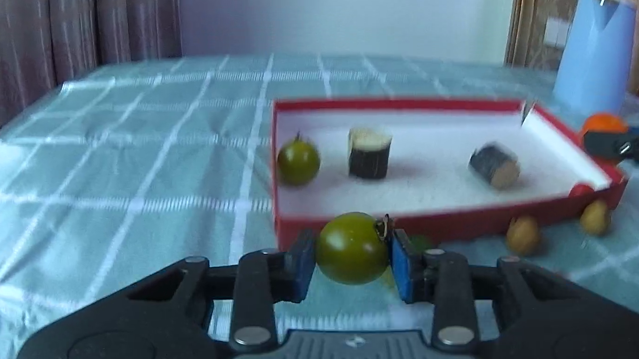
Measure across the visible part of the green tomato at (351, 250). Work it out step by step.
True size ≈ 3.1 cm
Edges: (348, 213), (355, 284)
Size in the image = √((355 − 348)² + (284 − 213)²) = 71 px
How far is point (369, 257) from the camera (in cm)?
13.6
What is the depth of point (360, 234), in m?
0.14
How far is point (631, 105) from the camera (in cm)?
64.8
